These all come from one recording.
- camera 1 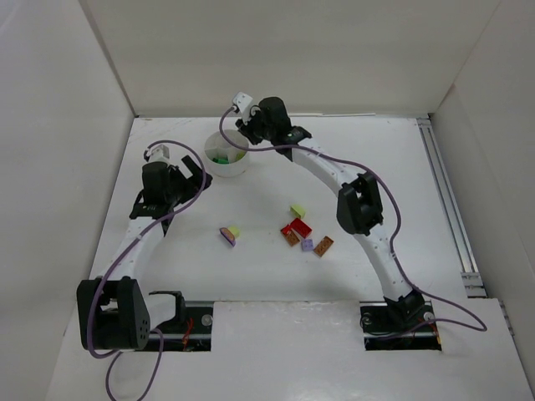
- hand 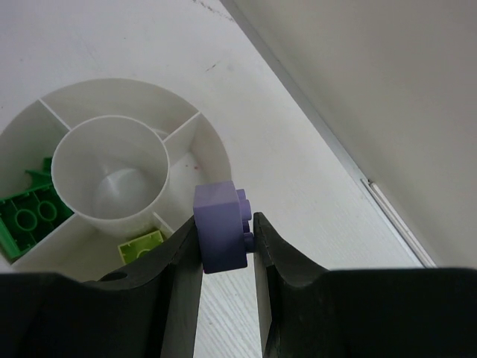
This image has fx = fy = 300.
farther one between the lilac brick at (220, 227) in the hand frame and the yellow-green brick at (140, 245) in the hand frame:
The yellow-green brick.
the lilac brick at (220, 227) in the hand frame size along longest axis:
4.1 cm.
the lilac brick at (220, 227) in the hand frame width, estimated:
2.3 cm.
